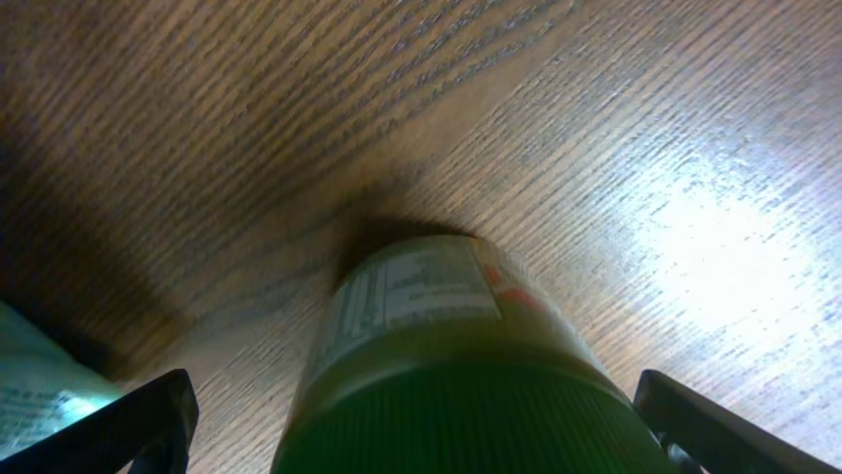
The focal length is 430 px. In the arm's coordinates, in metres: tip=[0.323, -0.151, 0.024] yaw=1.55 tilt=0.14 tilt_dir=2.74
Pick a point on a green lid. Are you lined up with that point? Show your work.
Green lid: pixel (461, 416)
Spot straight below the gripper: (411, 319)
Offset right in the image ≈ 0.003 m
Offset up in the image ≈ 0.025 m (measured parallel to the ground, though from here the point appears below the landing spot)
Image right, in the arm's axes = (cos(yaw), sin(yaw)) = (cos(1.55), sin(1.55)) = (0.021, 1.000)
Image up, in the arm's axes = (-sin(yaw), cos(yaw)) = (-1.000, 0.021)
Move = offset right × image right + offset up × image up = 0.003 × (0.021, 1.000) + 0.025 × (-1.000, 0.021) = (-0.025, 0.004) m
Target = tip + move = (0.323, -0.151) + (-0.025, 0.004) = (0.298, -0.147) m
Length of the move = √((-0.025)² + 0.004²) = 0.025 m
Lined up (within 0.02 m)? 0.025 ≥ 0.02, so no
